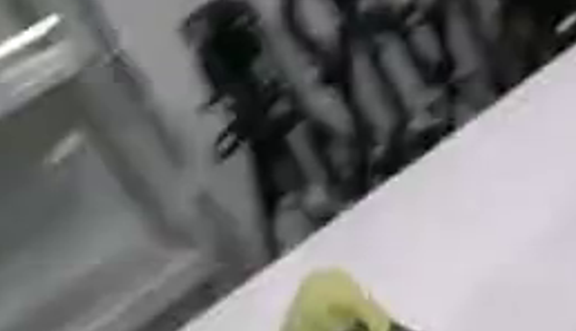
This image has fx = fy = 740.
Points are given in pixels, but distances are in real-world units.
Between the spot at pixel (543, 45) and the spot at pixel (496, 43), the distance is 4in.
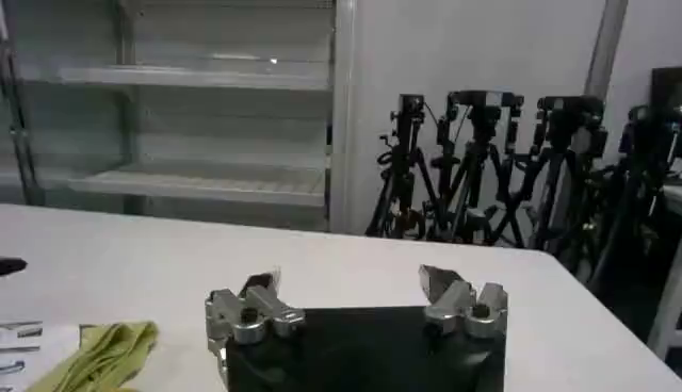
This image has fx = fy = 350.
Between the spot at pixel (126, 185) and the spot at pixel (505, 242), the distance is 57in.
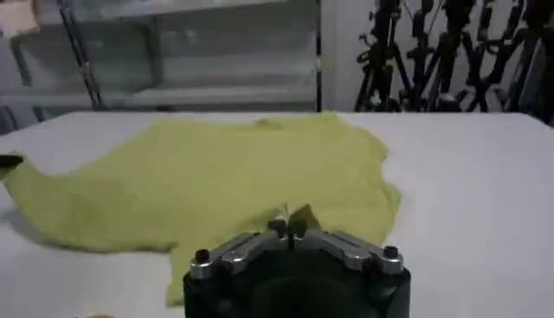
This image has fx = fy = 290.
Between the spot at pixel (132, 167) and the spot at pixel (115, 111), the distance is 39in.
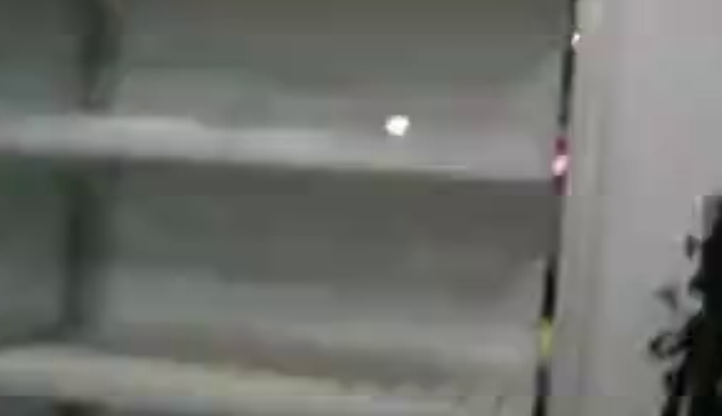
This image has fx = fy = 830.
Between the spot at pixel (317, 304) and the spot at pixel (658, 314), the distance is 25in.
